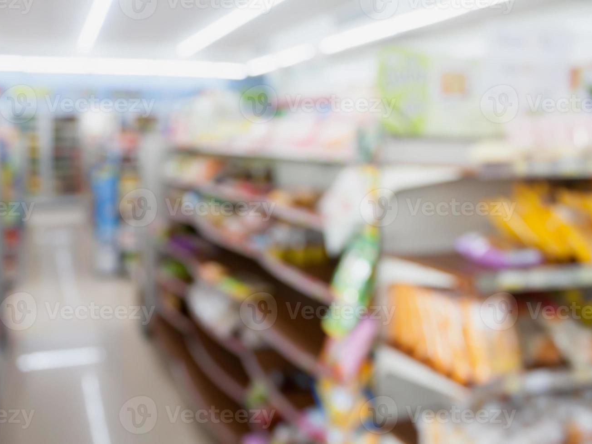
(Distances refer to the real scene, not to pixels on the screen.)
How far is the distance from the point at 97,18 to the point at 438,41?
5.72 meters

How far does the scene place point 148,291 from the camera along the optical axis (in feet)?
18.5

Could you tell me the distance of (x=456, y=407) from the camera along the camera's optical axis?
2008mm

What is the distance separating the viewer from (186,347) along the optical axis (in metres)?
4.83

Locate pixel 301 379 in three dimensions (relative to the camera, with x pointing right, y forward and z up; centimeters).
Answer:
(3, 326, -90)

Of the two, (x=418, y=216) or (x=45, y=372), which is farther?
(x=45, y=372)

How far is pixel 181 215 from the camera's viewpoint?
198 inches

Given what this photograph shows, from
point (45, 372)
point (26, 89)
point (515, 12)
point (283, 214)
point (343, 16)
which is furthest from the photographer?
point (26, 89)

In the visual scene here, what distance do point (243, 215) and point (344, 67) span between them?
9.32m

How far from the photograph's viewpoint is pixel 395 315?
211 cm

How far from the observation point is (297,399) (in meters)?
3.01

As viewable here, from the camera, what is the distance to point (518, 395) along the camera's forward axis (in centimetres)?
199

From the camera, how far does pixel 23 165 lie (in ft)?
44.6

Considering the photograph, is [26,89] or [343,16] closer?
[343,16]

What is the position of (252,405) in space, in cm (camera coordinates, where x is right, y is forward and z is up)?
(-26, 342, -109)

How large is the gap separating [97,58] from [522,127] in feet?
46.7

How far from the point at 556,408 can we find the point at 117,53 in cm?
1430

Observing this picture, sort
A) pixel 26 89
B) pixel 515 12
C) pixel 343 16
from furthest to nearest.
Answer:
pixel 26 89 > pixel 343 16 > pixel 515 12

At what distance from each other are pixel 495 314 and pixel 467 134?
67 centimetres

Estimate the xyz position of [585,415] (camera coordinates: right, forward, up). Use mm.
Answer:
(965, 1929, -644)

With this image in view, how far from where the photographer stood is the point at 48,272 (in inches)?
325

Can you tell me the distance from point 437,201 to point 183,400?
9.50 feet

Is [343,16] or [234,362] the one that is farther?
[343,16]
